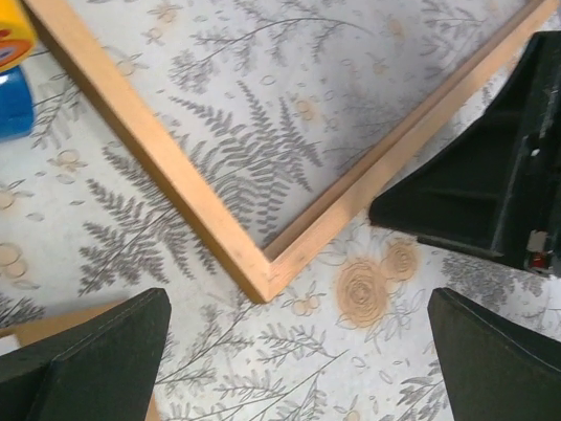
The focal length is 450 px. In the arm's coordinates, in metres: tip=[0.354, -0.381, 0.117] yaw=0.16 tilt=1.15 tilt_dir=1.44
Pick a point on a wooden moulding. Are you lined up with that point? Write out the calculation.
Wooden moulding: pixel (264, 270)
Where the gripper would land, going straight down: (198, 303)
Error right in the image ≈ 0.028 m
Error up in the image ≈ 0.017 m
Image right, in the arm's axes = (cos(yaw), sin(yaw)) = (cos(0.16), sin(0.16)) = (0.987, 0.159)
Image up, in the arm's axes = (-sin(yaw), cos(yaw)) = (-0.159, 0.987)
Move = error right × image right + error up × image up = 0.028 × (0.987, 0.159) + 0.017 × (-0.159, 0.987) = (0.025, 0.021) m
Target = tip + move = (0.354, -0.381) + (0.025, 0.021) = (0.379, -0.360) m
Length of the move = √(0.025² + 0.021²) = 0.033 m
Lined up (within 0.02 m)? 0.033 ≥ 0.02, so no
